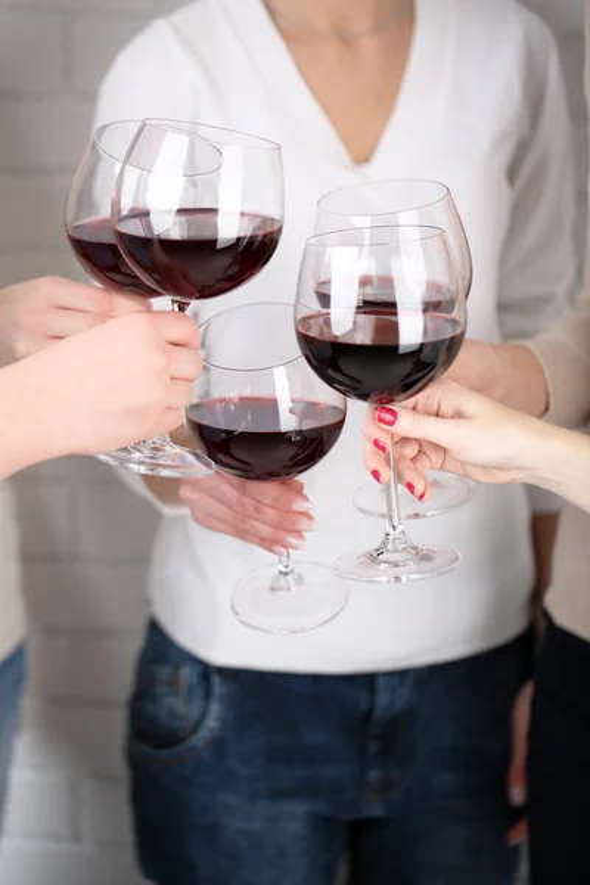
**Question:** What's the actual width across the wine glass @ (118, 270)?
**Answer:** 0.101 m

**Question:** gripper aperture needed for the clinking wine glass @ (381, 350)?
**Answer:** 0.090 m

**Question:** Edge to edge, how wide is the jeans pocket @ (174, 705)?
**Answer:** 0.089 m

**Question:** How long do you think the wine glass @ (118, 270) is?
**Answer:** 0.226 m

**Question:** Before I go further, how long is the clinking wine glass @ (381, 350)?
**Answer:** 0.202 m

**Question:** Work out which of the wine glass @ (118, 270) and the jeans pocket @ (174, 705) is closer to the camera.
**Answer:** The wine glass

